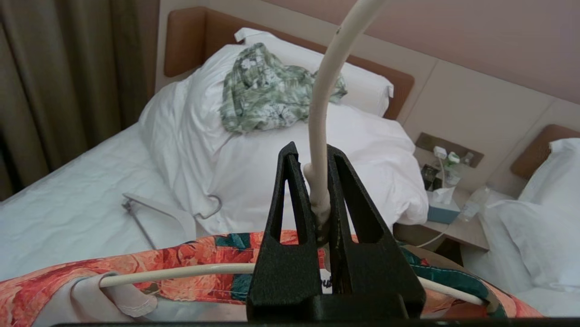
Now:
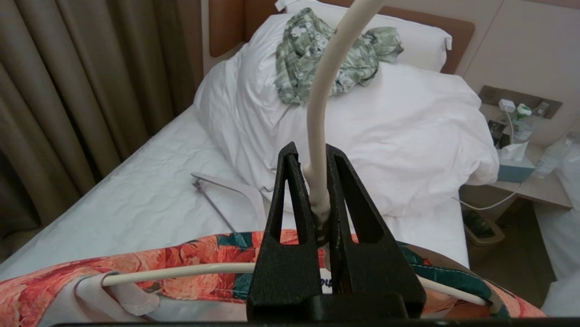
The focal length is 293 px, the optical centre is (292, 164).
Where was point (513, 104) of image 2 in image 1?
[445, 151]
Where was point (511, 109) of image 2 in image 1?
[443, 156]
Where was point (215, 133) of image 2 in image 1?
[156, 153]
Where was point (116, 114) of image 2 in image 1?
[51, 123]
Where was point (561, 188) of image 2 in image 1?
[481, 231]
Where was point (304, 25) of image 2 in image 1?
[255, 59]
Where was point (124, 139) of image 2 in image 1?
[58, 150]
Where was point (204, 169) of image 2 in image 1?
[139, 190]
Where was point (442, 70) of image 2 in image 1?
[384, 115]
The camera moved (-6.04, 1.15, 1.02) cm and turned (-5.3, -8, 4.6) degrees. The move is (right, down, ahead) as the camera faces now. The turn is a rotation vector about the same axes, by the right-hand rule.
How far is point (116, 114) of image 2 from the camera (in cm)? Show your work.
Same point in image 1: (51, 123)
Lens distortion: small
With the camera's turn undone = (51, 123) rotated by (5.3, 8, -4.6) degrees = (107, 117)
Shift in x = 107 - 116 = -9 px, too small to triangulate
Depth: about 152.9 cm
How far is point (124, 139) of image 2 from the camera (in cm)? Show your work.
Same point in image 1: (58, 150)
Lens distortion: small
With the camera's turn undone = (58, 150) rotated by (5.3, 8, -4.6) degrees = (116, 141)
Shift in x = 116 - 124 = -8 px, too small to triangulate
Depth: about 160.2 cm
